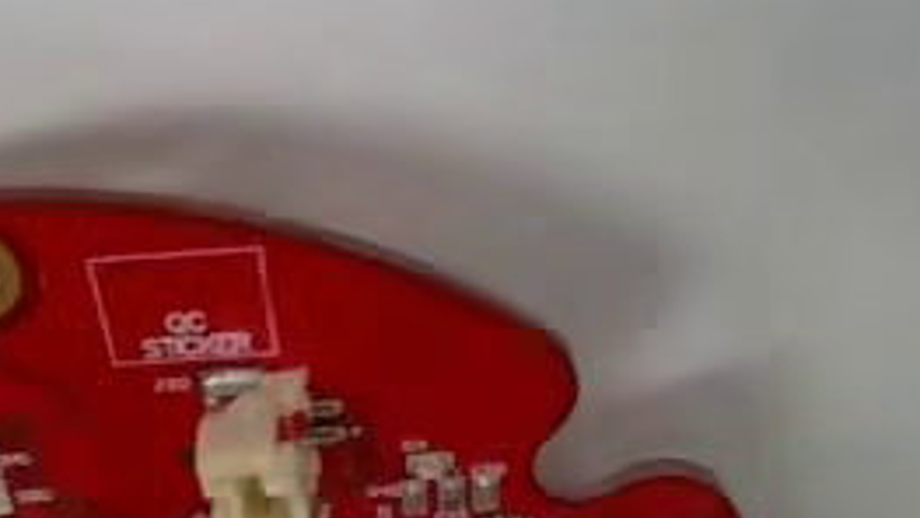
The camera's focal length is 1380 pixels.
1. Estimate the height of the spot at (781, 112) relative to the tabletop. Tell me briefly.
It's 0.000 m up.
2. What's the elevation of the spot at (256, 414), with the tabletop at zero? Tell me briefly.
It's 0.016 m up.
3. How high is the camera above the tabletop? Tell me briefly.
It's 0.086 m up.
